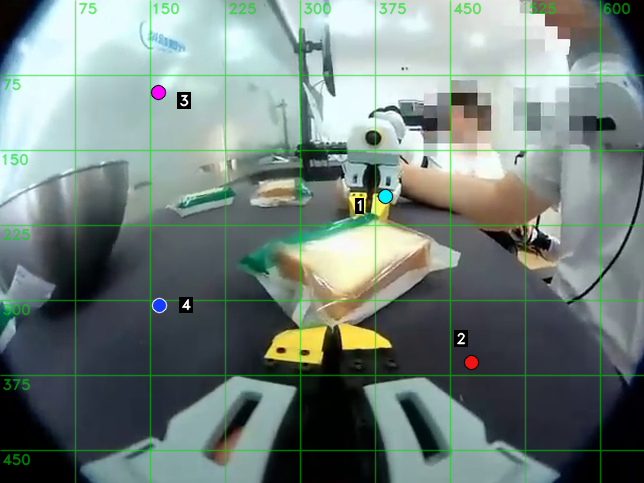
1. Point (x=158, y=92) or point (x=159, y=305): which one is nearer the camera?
point (x=159, y=305)
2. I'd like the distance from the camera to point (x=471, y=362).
0.095m
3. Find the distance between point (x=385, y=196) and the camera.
0.258m
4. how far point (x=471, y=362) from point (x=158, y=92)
0.813m
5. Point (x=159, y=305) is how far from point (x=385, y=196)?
0.265m
